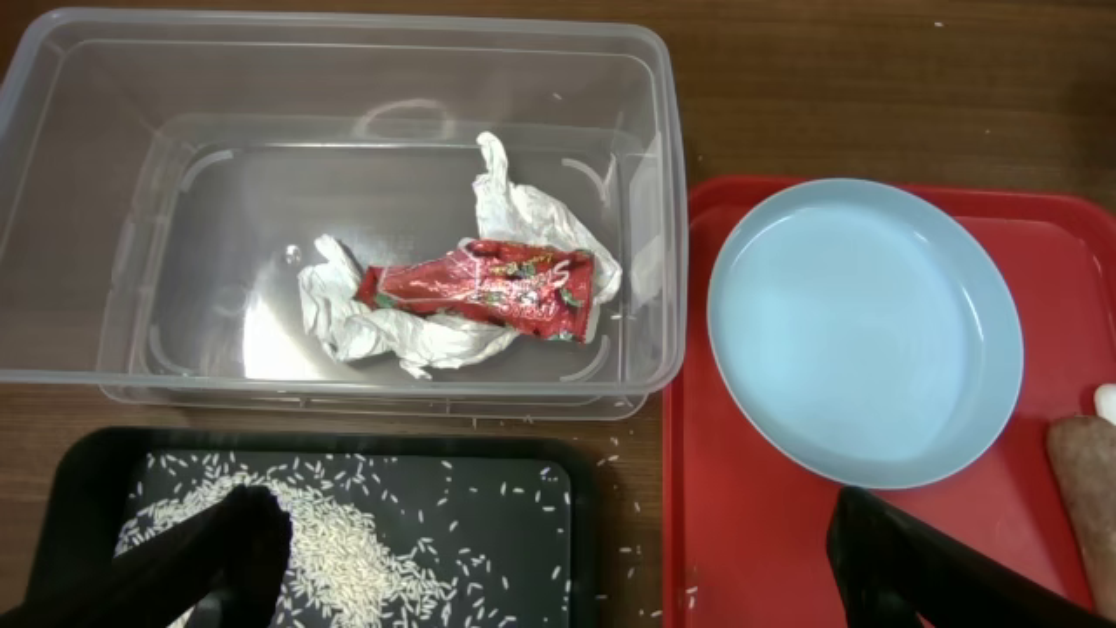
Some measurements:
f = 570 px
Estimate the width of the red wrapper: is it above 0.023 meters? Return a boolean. true
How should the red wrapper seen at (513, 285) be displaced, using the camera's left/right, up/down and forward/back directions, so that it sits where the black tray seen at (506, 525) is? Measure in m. left: 0.004 meters, down: 0.134 meters, back: 0.006 meters
